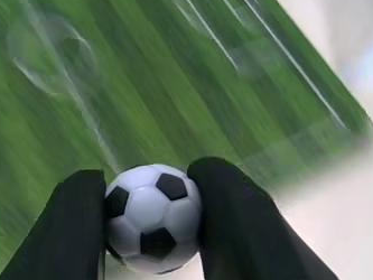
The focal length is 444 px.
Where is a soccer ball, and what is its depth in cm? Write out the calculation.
Location: (154, 217)
Edge pixels: (154, 165), (154, 274)
Size in pixels = 274 - 165 = 109 px
True size: about 2.1 cm
Distance = focal length * true size / size in pixels = 444 * 2.1 / 109 = 8.6 cm
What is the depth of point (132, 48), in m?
0.22
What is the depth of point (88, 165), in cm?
18.9
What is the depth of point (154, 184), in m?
0.09
